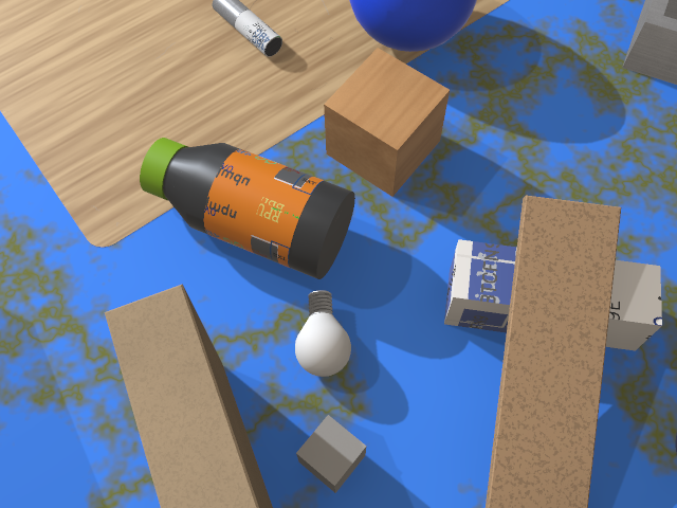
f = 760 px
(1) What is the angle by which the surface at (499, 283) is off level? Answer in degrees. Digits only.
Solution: 0
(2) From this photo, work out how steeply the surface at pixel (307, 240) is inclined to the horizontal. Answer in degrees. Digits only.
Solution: 43
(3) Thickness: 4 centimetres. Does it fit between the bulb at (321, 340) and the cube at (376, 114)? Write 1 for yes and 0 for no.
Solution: 1
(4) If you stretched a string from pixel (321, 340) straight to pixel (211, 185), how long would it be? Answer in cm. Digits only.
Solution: 9
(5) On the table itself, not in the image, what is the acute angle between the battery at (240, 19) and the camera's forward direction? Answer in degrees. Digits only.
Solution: 41
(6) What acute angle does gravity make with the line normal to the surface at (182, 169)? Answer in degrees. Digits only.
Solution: 31
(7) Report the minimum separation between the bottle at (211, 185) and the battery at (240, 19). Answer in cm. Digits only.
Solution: 8
